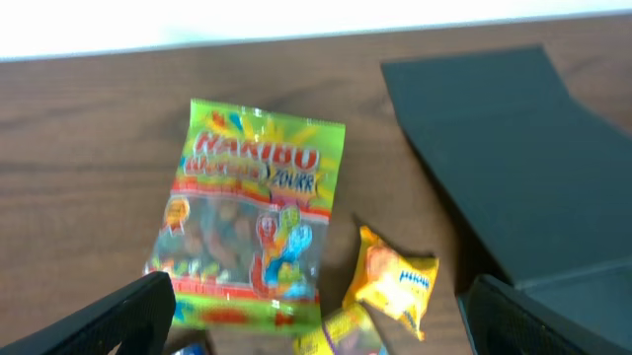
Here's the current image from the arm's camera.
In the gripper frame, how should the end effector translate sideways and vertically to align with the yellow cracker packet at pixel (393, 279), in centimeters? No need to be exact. It's 5 cm to the right and 10 cm down in the gripper's frame.
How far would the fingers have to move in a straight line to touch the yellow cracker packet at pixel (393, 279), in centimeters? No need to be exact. It measures 15 cm.
